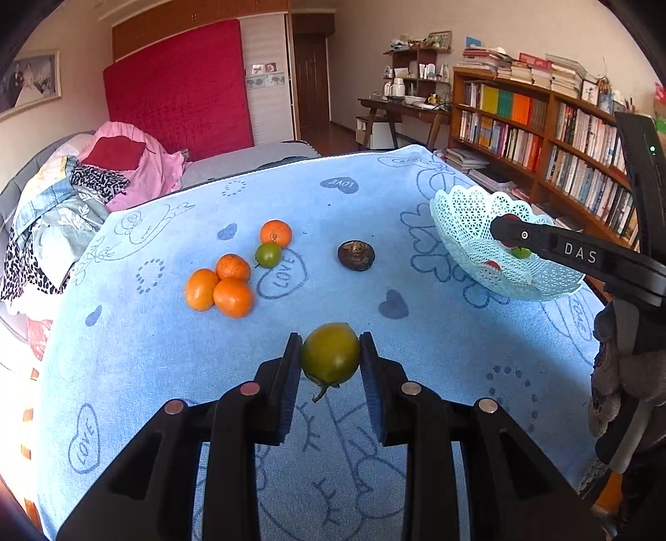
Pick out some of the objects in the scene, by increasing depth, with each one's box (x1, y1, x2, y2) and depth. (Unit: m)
1. orange fruit: [213, 278, 254, 318]; 0.228 m
2. orange fruit: [184, 269, 219, 311]; 0.233 m
3. orange fruit: [216, 253, 251, 282]; 0.252 m
4. dark brown dried fruit: [338, 240, 375, 271]; 0.278 m
5. orange fruit: [259, 220, 292, 249]; 0.297 m
6. light blue plastic basket: [430, 186, 584, 301]; 0.320 m
7. pink blanket: [79, 122, 186, 211]; 1.334 m
8. wooden desk: [359, 99, 450, 151]; 1.789 m

